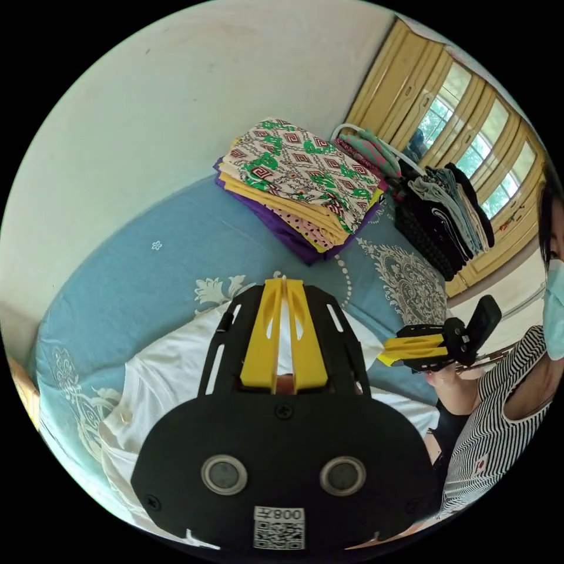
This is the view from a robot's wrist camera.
Is the point at column 370, row 224 further back in the scene than the point at column 323, row 181?
Yes
Is distance camera to the point at column 195, row 339 smaller than 10 centimeters?
No
the point at column 168, row 374 or the point at column 201, row 155 nearer to camera
Answer in a sentence.
Comparing how far the point at column 168, row 374 and the point at column 201, row 155 are from the camera, the nearer is the point at column 168, row 374.
Compute the depth of the point at column 287, row 210 in camera coordinates. Report lengths in centimetres. Answer in a sentence.
Measured from the camera, the point at column 287, row 210 is 31.6 centimeters away.
Estimate the camera's range to the point at column 168, row 174. Report lengths in centimetres. Answer in a sentence.
The estimated depth of the point at column 168, row 174 from the camera is 30.8 centimeters.
How far is the point at column 323, row 181 to the point at column 287, row 210, in centimetres? Answer in a sentence.
The straight-line distance between the point at column 323, row 181 and the point at column 287, row 210 is 10.5 centimeters.
